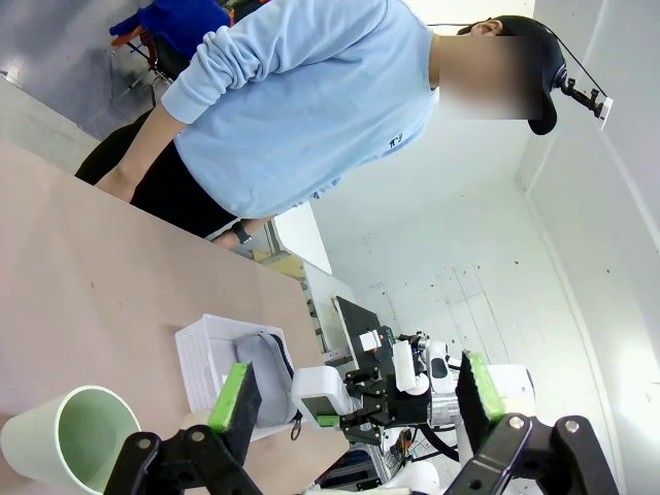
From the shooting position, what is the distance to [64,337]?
1.209 ft

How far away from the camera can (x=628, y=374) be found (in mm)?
2071

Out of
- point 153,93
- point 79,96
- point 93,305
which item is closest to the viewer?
point 93,305

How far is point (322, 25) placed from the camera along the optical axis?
53.3 centimetres

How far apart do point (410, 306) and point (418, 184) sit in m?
1.053

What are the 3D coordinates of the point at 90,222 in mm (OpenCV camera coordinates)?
(-358, -46, 477)

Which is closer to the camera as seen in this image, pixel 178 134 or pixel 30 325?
pixel 30 325

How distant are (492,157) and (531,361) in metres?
1.741

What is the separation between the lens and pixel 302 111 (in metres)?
0.637

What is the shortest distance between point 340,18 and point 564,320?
3050 millimetres

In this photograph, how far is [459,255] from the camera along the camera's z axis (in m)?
3.175

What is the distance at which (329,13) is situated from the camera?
1.724 feet

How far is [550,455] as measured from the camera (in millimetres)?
84

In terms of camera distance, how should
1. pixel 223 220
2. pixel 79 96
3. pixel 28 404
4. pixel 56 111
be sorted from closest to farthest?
pixel 28 404 < pixel 223 220 < pixel 56 111 < pixel 79 96

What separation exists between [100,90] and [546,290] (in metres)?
3.599

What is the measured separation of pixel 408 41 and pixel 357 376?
592 millimetres

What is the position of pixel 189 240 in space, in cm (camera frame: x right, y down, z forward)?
(-28.6, -2.5, 72.1)

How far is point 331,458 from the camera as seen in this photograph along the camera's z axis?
0.910m

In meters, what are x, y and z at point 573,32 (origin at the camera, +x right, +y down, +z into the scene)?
(1.582, -1.434, 1.744)

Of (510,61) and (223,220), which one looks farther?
(223,220)

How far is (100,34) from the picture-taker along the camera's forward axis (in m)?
1.836

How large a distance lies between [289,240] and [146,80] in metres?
1.917
